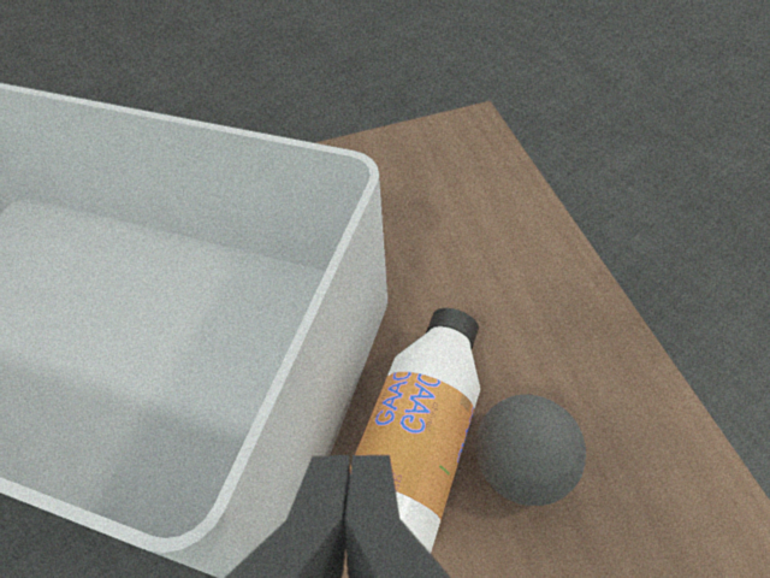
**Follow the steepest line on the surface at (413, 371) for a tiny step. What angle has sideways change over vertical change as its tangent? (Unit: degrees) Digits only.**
67

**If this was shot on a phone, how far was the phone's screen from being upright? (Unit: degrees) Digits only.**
55

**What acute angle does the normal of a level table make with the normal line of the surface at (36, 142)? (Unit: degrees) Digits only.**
90

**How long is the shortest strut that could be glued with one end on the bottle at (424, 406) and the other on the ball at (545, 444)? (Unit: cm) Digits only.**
0.5

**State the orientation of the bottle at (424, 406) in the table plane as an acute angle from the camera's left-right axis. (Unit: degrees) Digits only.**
69

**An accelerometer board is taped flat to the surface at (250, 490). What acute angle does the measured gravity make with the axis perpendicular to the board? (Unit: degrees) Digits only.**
90

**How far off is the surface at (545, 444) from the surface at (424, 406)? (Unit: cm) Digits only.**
6.2

